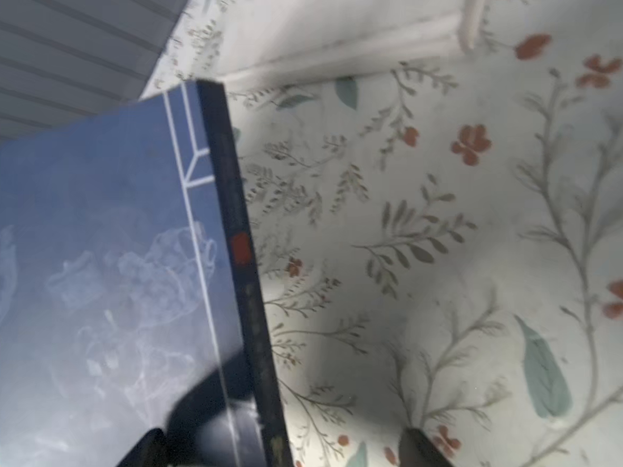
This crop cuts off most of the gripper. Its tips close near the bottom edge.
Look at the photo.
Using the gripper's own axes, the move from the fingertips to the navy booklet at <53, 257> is 63 millimetres to the left, 41 millimetres up and 26 millimetres forward.
